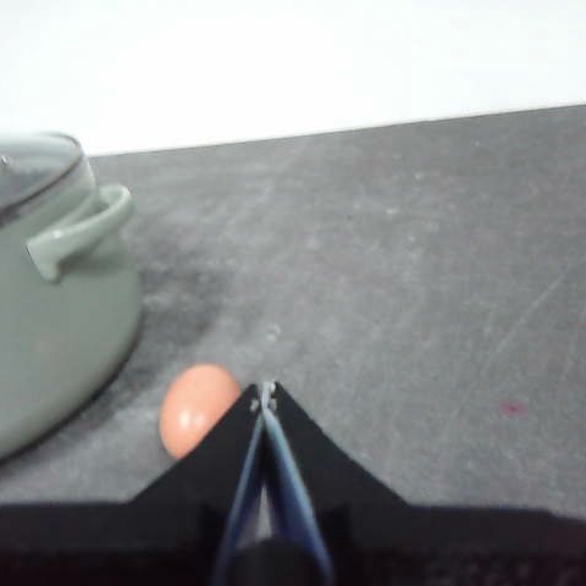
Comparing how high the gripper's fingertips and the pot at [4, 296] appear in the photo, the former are lower.
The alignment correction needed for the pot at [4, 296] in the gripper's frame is 130mm left and 30mm down.
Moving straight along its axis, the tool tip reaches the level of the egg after 137mm.
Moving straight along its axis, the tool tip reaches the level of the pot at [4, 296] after 143mm.
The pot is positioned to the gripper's left.
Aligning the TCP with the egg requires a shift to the left.
